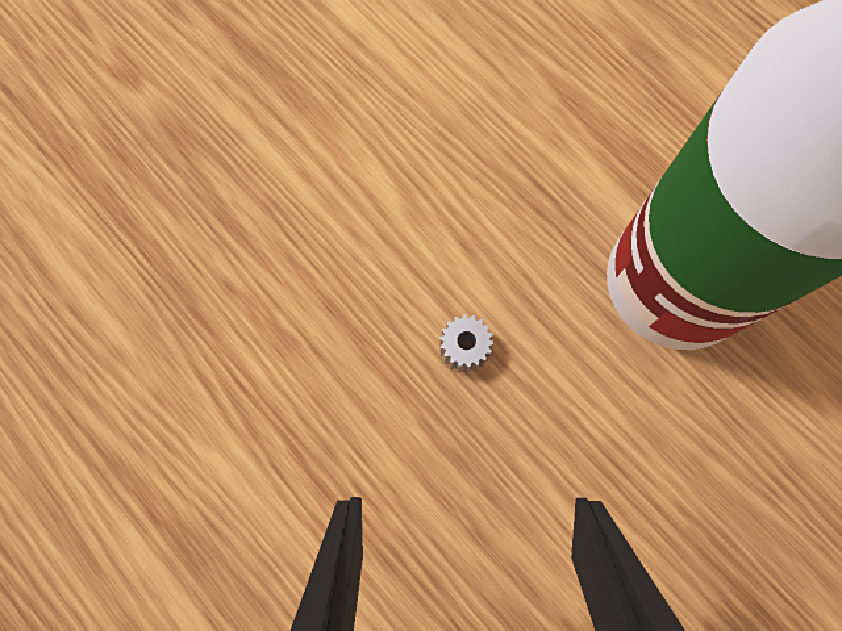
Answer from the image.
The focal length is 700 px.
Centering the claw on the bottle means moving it 7.3 cm to the right and 6.2 cm up.
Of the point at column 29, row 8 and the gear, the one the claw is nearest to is the gear.
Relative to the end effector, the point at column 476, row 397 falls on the right.
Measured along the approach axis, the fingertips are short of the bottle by 5.3 cm.
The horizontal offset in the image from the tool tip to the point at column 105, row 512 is 13.9 cm to the left.
